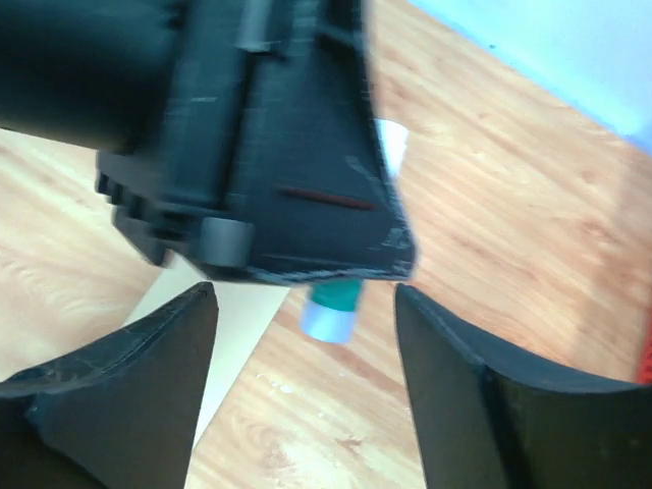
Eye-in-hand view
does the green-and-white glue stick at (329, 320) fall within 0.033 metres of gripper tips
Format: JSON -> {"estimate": true}
